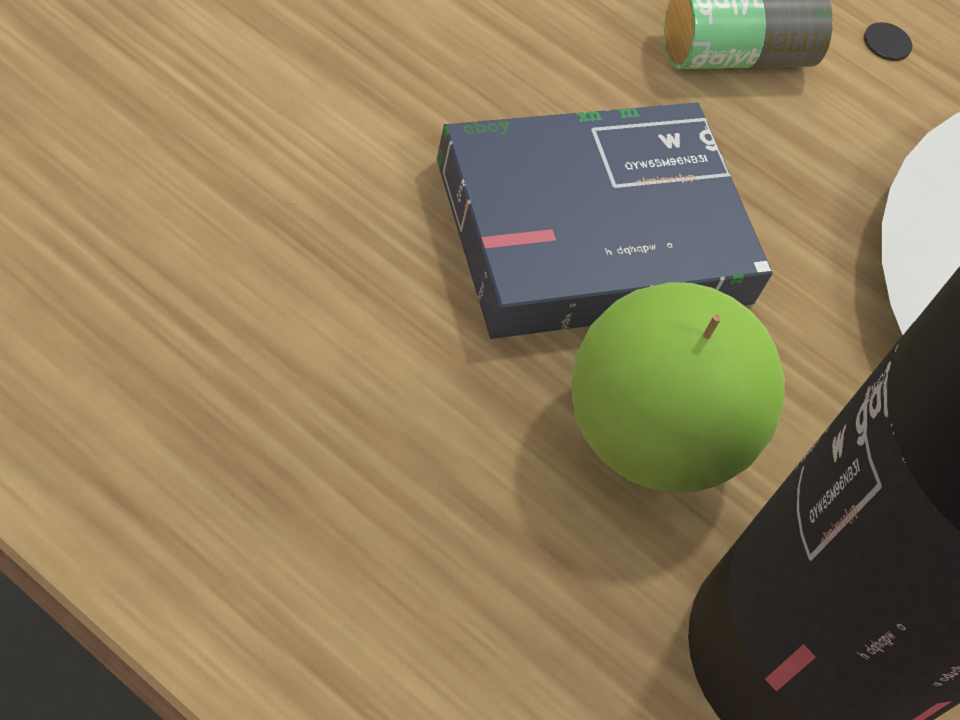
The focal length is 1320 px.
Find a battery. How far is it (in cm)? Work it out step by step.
Position in the image: (747, 33)
Edges: (664, 34), (831, 34)
Size in pixels = 831 − 664 = 167 px
Real size ≈ 6.8 cm
Distance = focal length × real size / size in pixels = 1320 × 6.8 / 167 = 53.7 cm
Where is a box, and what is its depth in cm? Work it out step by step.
Position in the image: (594, 213)
Edges: (458, 232), (738, 196)
Size in pixels = √((738 − 458)² + (232 − 196)²) = 282 px
Real size ≈ 10.6 cm
Distance = focal length × real size / size in pixels = 1320 × 10.6 / 282 = 49.6 cm
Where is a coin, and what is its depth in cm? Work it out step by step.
Position in the image: (888, 41)
Edges: (866, 30), (910, 52)
Size in pixels = √((910 − 866)² + (52 − 30)²) = 49 px
Real size ≈ 2.2 cm
Distance = focal length × real size / size in pixels = 1320 × 2.2 / 49 = 59.3 cm
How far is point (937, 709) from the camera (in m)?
0.352
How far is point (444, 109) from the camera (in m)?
0.518
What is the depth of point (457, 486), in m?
0.433
